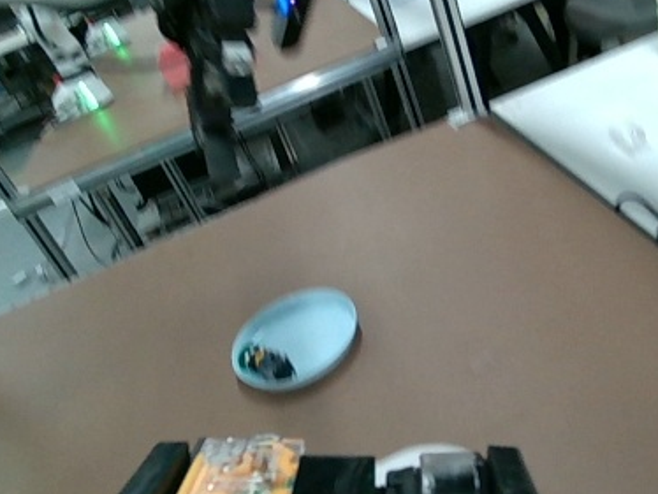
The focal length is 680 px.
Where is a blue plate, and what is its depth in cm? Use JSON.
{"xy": [307, 324], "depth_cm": 98.4}
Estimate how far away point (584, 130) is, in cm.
121.1
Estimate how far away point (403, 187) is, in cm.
124.4
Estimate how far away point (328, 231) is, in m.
1.199
